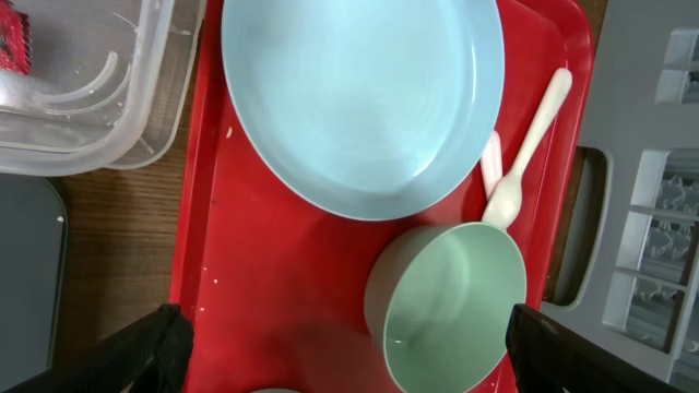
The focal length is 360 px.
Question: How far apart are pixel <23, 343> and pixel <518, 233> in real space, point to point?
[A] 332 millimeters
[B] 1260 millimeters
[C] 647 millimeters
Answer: [A]

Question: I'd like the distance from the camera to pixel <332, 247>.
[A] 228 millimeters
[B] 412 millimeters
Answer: [A]

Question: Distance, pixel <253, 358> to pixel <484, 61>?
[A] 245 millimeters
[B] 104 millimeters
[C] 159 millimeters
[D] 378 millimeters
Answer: [A]

